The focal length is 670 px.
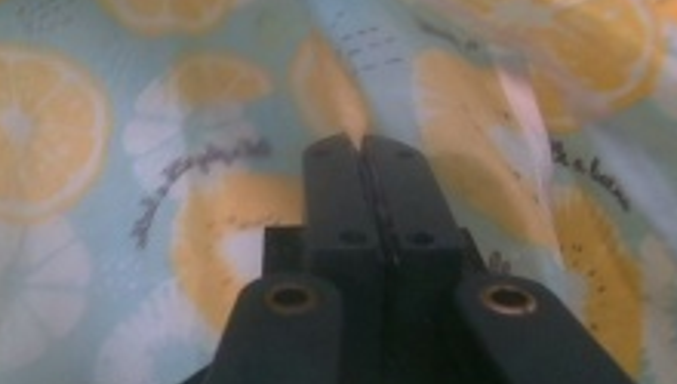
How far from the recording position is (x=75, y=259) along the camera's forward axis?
0.162 metres

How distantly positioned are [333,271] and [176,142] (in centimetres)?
9.9

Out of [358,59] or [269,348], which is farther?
[358,59]

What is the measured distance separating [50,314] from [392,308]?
0.350 ft

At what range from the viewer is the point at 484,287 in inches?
3.06

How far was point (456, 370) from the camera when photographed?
80 millimetres

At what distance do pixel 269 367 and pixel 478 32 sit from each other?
0.408ft

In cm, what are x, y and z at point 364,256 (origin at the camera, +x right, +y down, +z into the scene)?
(0.3, 0.8, 8.2)

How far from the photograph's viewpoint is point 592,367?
6.5 centimetres

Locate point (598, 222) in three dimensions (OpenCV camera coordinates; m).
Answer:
(0.062, 0.007, 0.165)

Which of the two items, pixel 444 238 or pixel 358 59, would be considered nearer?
pixel 444 238

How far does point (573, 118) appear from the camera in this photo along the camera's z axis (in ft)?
0.550

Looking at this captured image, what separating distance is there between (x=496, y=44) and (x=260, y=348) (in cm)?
12.4

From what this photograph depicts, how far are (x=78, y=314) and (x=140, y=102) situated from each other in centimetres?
5.6

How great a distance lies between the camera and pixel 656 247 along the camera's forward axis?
160mm

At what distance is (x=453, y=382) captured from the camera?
0.267 ft

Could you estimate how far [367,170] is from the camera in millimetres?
108

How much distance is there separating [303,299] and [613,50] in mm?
121

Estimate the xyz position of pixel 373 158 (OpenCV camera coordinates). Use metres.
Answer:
(0.006, -0.006, 0.110)

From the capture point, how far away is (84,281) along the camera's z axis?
0.526 ft
